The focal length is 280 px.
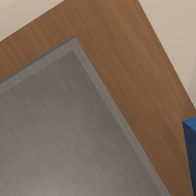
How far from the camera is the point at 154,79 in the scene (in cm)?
25.5

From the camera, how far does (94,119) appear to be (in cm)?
25.3

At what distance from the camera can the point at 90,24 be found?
23.3 cm

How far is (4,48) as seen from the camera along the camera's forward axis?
0.228 m

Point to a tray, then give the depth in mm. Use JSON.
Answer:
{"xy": [26, 163], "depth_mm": 254}

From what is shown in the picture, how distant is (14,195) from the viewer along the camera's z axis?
10.29 inches

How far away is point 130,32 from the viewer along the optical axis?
240 millimetres

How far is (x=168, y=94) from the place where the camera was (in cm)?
26.1
